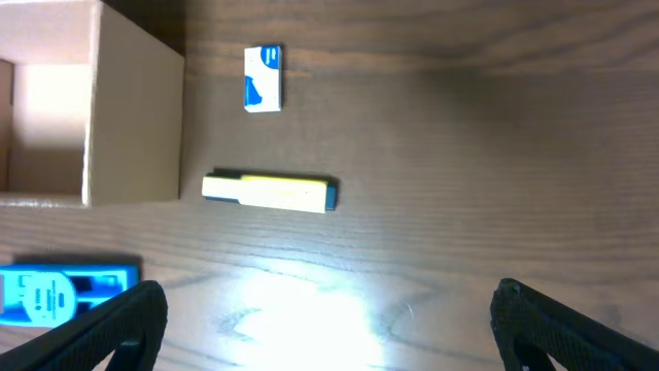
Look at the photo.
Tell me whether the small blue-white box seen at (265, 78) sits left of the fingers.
Yes
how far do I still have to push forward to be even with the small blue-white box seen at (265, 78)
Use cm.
Something like 22.1 cm.
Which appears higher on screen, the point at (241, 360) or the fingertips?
In the 2D image, the fingertips appear higher than the point at (241, 360).
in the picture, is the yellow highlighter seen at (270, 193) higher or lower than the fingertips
The yellow highlighter seen at (270, 193) is higher in the picture.
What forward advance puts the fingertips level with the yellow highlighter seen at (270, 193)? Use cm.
18.2 cm forward.
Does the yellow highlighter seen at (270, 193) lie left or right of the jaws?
The answer is left.
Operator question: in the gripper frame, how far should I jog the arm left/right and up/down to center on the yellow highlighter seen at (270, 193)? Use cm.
Shift 4.9 cm left and 5.4 cm down.
